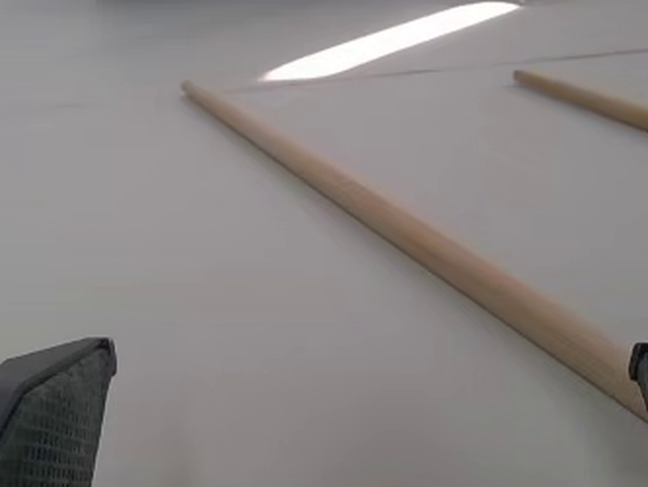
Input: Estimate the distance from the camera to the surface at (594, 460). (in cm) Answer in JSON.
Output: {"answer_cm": 11.8}
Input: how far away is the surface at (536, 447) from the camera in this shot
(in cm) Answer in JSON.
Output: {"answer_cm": 12.1}
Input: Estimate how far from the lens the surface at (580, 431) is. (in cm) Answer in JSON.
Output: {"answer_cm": 12.4}
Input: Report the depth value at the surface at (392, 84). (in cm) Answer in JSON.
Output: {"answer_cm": 27.9}
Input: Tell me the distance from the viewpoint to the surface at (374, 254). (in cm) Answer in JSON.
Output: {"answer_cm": 17.7}
